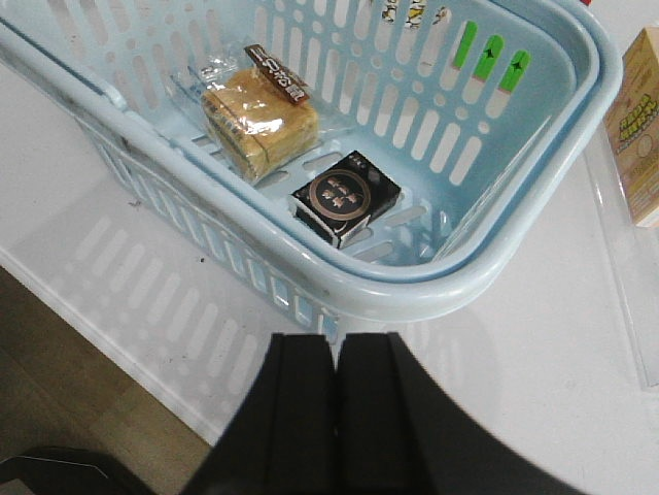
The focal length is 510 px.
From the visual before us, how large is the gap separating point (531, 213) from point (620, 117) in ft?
1.083

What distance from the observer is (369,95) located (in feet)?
1.356

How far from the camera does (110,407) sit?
3.562ft

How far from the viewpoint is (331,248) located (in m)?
0.200

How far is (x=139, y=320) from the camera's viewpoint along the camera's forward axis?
368 mm

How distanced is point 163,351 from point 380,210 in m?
0.192

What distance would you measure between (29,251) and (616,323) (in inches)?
17.91

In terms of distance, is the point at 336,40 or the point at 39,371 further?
the point at 39,371

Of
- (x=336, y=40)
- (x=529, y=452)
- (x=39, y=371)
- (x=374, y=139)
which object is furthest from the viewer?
(x=39, y=371)

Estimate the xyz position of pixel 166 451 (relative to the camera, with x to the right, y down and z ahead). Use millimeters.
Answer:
(-329, 443, 1053)

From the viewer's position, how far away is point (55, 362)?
1122 millimetres

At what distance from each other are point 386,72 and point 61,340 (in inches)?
41.53

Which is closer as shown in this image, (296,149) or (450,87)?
(450,87)

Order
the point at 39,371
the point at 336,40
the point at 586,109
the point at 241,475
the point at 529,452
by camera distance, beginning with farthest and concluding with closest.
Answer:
1. the point at 39,371
2. the point at 336,40
3. the point at 529,452
4. the point at 586,109
5. the point at 241,475

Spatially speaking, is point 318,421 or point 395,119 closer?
point 318,421

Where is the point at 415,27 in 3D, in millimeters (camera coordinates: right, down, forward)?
(61, -141, 346)

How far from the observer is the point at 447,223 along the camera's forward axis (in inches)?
16.65

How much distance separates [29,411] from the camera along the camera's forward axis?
1068 millimetres

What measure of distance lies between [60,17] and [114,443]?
96.2cm

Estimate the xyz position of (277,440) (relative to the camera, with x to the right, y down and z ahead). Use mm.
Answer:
(-8, 32, 79)

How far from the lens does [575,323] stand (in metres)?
0.397

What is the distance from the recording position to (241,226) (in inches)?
8.09

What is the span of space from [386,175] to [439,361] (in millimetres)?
150
